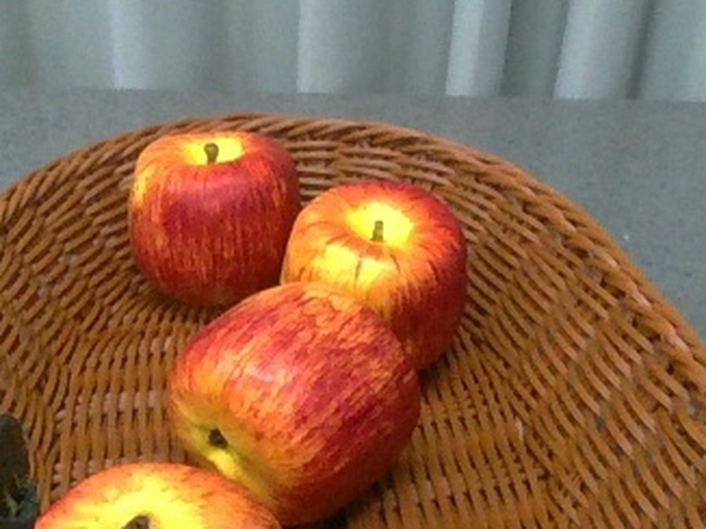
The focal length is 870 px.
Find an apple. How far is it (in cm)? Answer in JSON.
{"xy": [293, 393], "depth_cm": 23.3}
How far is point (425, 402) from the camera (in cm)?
32.2
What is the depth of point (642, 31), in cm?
62.7
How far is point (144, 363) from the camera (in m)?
0.334
